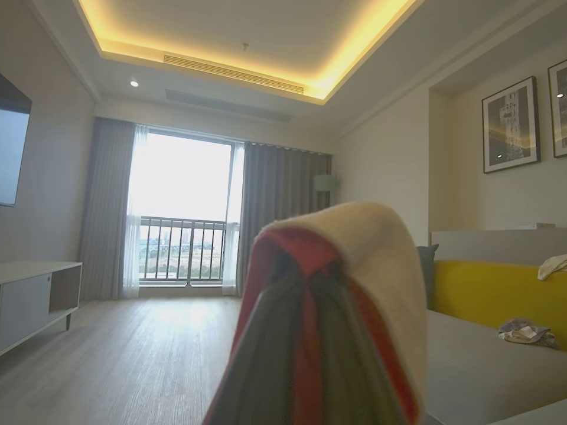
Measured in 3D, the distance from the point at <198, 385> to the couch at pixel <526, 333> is 1.47 m.
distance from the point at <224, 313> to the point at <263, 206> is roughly 1.38 m
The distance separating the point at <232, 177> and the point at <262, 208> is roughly 0.52 m.
